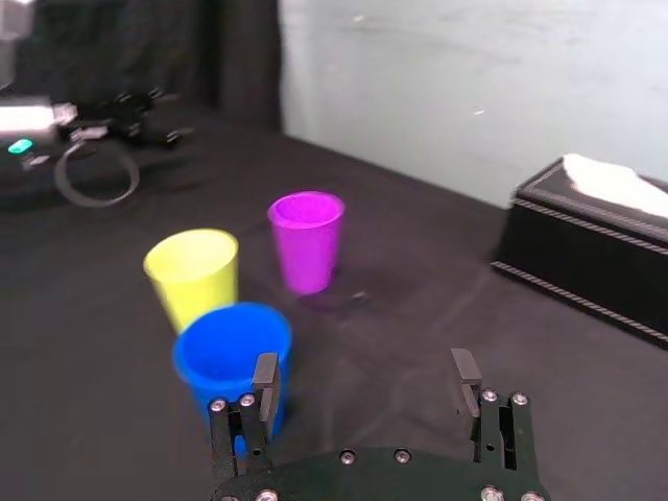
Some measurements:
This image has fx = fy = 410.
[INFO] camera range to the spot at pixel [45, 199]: 545 millimetres
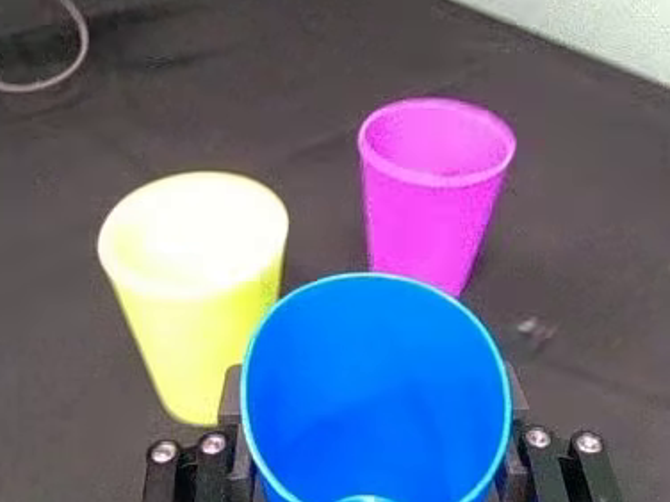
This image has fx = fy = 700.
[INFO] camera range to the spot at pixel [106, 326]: 316 millimetres
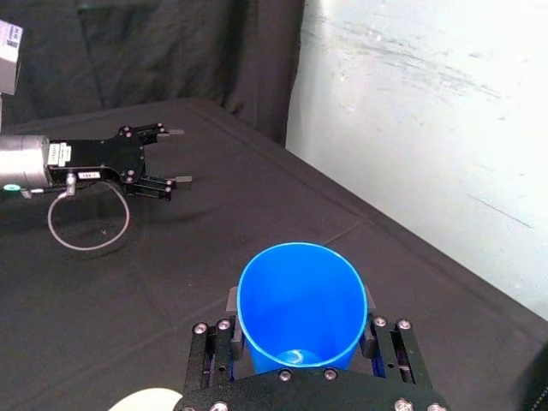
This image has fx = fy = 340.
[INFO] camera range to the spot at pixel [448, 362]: 330 millimetres
